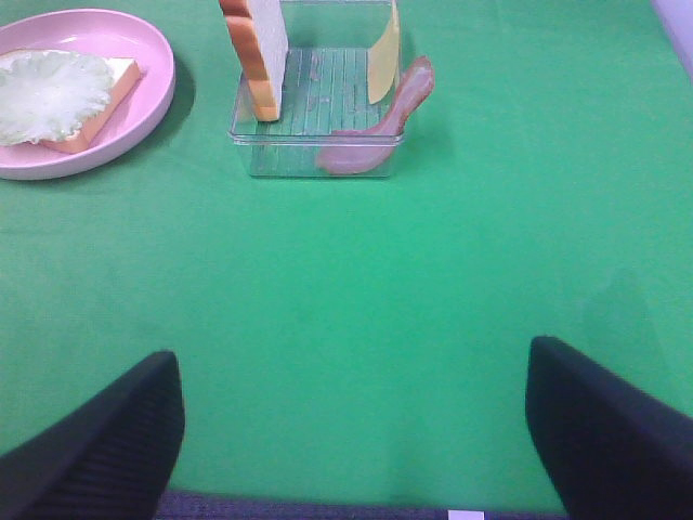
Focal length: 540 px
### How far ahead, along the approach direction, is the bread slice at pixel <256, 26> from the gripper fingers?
13.0 in

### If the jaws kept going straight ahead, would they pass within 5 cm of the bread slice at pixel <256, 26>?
no

